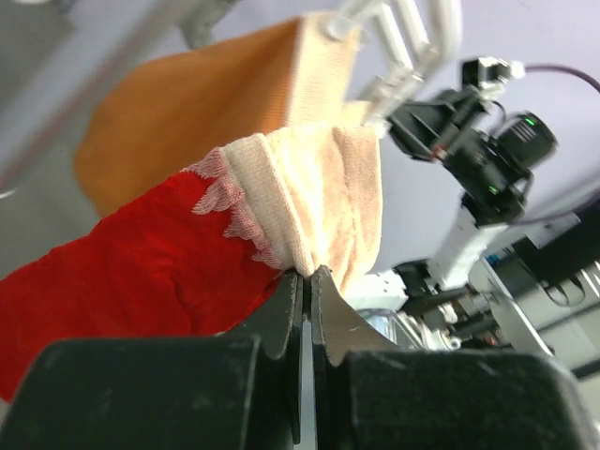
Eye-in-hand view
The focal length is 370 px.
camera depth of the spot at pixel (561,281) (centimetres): 86
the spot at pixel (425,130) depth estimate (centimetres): 45
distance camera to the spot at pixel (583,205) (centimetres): 81
